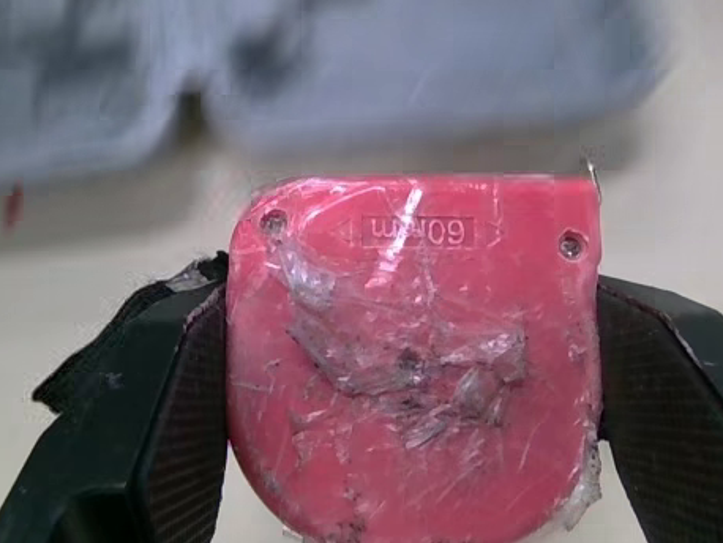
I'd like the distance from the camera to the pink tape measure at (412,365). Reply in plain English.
Roughly 8.8 centimeters.
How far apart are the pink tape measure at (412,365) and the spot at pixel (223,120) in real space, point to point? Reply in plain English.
Roughly 9.8 centimeters.
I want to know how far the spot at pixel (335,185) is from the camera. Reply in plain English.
It's roughly 9.5 centimeters from the lens.
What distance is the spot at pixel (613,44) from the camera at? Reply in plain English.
Around 16.9 centimeters.
